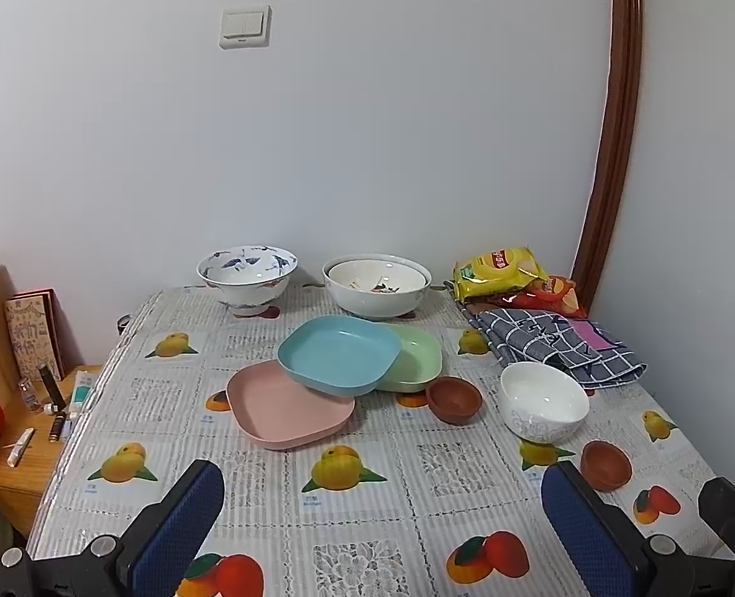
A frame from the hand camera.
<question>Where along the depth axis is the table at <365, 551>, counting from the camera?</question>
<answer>approximately 281 millimeters</answer>
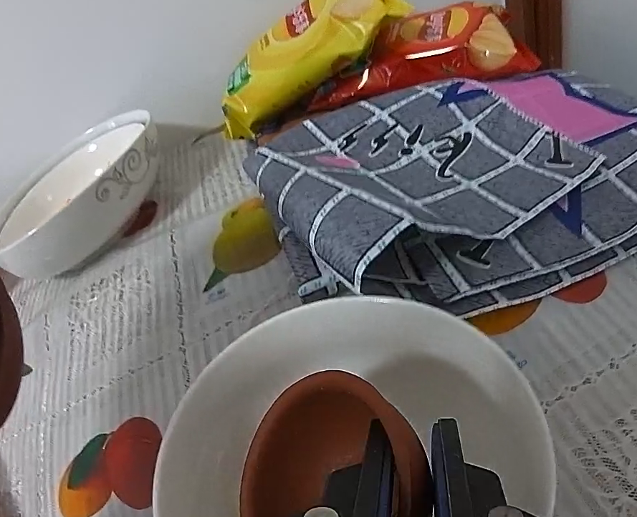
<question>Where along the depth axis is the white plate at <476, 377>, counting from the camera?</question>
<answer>approximately 126 millimeters</answer>
